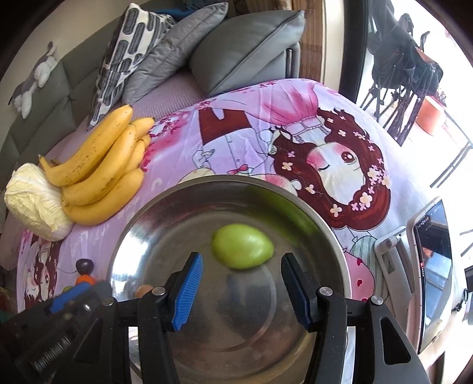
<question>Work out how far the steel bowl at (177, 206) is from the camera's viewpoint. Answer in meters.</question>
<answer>0.192 m, roughly.</answer>
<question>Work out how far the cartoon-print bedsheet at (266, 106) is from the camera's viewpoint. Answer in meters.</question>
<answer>0.283 m, roughly.</answer>
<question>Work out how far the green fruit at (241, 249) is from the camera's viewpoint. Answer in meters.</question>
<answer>0.149 m, roughly.</answer>
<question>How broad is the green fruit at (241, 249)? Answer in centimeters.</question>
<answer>Roughly 5.6 cm.</answer>
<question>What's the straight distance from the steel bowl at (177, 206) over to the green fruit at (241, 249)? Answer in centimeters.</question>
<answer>Roughly 9.0 cm in a straight line.</answer>
